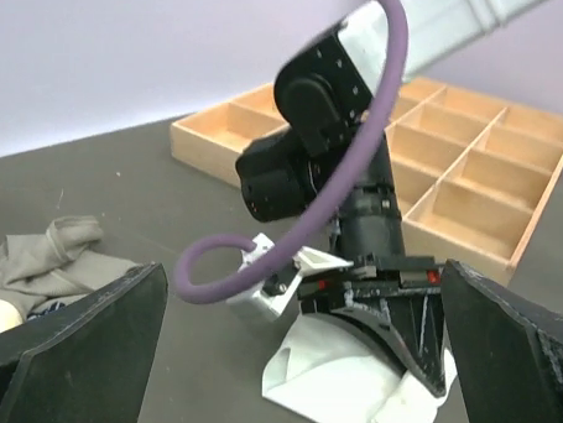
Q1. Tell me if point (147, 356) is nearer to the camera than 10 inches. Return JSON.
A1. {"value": true}

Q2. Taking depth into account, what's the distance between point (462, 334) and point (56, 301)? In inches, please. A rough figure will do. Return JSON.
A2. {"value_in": 14}

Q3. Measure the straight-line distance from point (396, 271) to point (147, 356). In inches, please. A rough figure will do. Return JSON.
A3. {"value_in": 9}

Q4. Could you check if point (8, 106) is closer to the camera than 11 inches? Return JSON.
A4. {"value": false}

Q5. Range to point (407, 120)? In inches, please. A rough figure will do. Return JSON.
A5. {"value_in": 29}

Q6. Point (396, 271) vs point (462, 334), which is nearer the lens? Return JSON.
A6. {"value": "point (462, 334)"}

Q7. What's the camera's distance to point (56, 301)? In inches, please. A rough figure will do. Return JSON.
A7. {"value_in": 16}

